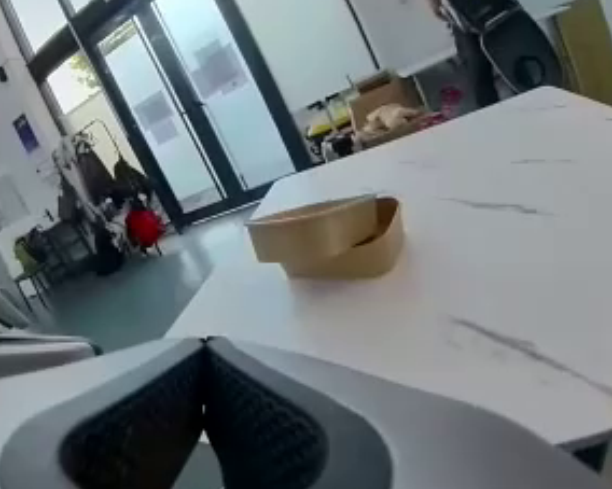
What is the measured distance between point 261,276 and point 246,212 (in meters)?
2.94

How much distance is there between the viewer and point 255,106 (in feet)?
9.46

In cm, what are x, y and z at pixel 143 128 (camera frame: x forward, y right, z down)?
(306.4, -173.5, -125.0)

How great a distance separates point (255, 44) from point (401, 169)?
8.653 ft

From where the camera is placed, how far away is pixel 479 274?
31.8 cm

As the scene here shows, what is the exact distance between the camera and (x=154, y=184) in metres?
3.31

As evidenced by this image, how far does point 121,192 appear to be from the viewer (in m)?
3.01

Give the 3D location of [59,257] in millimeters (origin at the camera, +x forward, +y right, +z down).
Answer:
(3456, -3134, 290)

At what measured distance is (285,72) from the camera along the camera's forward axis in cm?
273.5

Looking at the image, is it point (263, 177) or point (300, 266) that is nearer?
point (300, 266)

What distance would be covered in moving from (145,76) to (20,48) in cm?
198.5

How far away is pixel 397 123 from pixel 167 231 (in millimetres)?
2830

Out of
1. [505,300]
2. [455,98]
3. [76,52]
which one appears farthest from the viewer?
[76,52]

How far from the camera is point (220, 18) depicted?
247.8 cm

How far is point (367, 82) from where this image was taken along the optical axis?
2313 mm

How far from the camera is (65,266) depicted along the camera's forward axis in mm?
3490

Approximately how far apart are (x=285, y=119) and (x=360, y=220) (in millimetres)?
2780

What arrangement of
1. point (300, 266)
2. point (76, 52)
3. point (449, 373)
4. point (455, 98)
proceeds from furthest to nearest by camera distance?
point (76, 52) > point (455, 98) > point (300, 266) > point (449, 373)

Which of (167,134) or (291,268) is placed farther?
(167,134)

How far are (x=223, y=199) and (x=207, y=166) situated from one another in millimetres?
394

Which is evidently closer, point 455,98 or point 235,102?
point 455,98

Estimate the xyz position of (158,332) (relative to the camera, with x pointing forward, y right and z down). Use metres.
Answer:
(2.031, -0.950, 0.625)

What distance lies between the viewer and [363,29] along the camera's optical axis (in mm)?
2408
